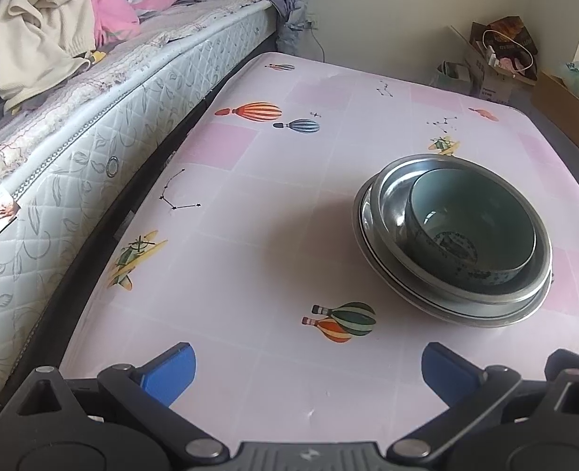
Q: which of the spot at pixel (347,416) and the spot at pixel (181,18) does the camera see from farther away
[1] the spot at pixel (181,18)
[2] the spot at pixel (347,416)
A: [1]
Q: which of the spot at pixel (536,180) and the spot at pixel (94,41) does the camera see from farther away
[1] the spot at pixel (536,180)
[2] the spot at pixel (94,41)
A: [2]
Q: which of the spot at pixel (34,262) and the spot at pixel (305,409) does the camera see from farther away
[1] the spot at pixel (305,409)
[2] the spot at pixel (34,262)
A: [2]
